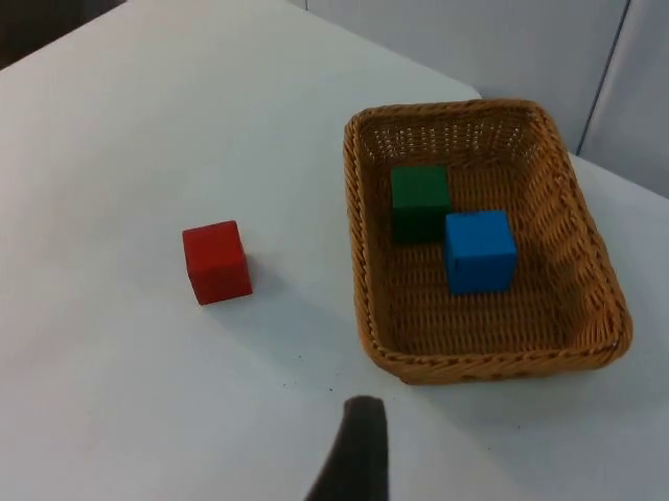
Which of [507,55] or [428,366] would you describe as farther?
[507,55]

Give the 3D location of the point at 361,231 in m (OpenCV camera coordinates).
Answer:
(0.023, -0.031, 0.529)

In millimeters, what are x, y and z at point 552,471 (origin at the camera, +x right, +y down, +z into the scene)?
(158, 147, 464)

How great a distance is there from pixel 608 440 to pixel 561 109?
35.6cm

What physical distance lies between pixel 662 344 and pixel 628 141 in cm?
22.6

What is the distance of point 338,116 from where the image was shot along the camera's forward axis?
71.9 cm

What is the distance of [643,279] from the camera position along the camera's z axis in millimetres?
563

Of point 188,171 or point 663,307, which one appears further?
point 188,171

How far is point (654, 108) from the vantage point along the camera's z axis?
0.602m

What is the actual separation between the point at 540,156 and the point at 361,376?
26.7 centimetres

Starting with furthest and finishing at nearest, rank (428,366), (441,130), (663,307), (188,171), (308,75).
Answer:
(308,75), (188,171), (441,130), (663,307), (428,366)

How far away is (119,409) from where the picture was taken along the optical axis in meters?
0.510

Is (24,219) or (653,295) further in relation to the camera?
(24,219)

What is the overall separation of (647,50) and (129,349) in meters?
0.525

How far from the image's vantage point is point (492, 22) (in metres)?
0.664

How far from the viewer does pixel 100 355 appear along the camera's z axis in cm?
54.1

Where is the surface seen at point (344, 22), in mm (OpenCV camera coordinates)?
(14, -313, 813)

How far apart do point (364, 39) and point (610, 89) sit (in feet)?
1.038

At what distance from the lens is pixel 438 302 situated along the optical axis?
547 millimetres

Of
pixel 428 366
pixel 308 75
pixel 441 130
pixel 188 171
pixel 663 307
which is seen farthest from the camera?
pixel 308 75

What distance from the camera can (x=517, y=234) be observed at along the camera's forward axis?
0.587m

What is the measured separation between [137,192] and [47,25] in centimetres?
87.5

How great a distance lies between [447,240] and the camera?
531 mm
